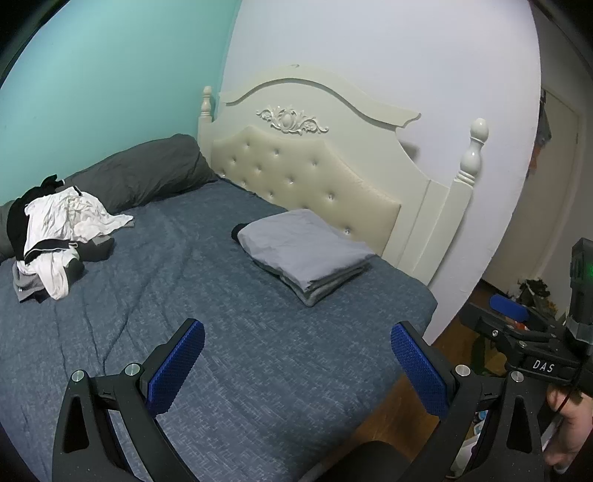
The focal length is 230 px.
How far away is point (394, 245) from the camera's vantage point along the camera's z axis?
734mm

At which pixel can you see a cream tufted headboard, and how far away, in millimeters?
[315, 178], 819 millimeters

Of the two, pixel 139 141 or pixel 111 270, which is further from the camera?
pixel 139 141

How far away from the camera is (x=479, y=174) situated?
0.519 m

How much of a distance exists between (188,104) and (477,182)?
4.834ft

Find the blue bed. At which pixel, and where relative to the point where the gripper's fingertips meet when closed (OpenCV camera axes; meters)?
(222, 333), offset (-0.165, 0.142, 0.340)

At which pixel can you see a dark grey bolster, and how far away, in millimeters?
(141, 174), 823 millimeters

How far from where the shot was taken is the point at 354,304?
57.5 centimetres

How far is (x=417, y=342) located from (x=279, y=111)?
3.156 feet

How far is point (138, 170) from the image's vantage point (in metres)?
0.817

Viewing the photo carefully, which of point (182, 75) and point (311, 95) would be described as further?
point (182, 75)

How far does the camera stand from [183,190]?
1003 mm

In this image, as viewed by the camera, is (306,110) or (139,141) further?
(139,141)

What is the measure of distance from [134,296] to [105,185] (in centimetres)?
63.6

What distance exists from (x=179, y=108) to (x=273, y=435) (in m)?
1.498

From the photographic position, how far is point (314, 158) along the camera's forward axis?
791 mm

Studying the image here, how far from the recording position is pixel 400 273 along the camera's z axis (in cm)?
68.3

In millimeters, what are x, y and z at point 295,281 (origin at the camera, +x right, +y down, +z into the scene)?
(-2, 62, 529)

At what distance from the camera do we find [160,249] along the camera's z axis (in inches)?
26.35

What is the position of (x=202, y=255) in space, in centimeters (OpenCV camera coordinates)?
(-30.1, 0.2, 68.9)
